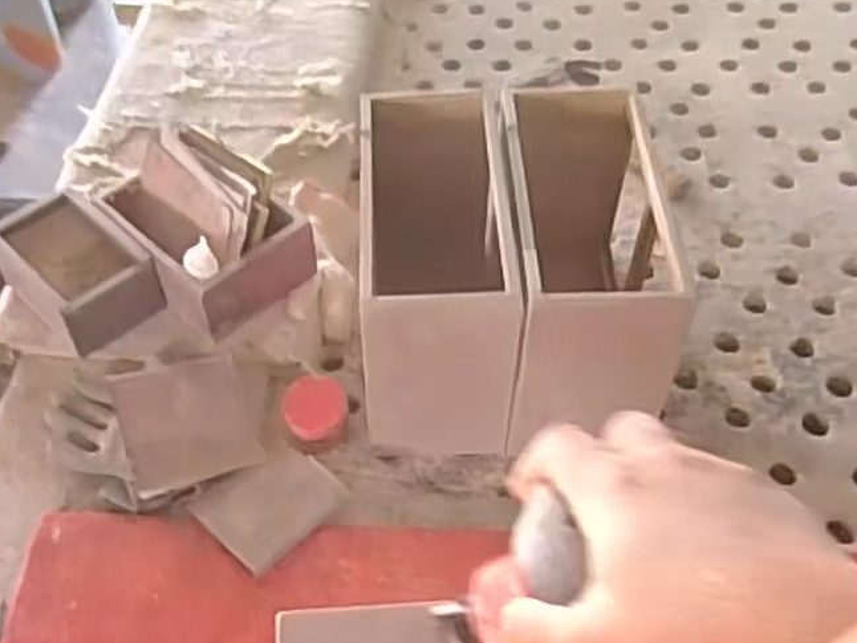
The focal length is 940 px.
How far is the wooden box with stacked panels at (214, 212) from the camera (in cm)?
91.1
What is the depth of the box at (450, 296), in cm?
85.3
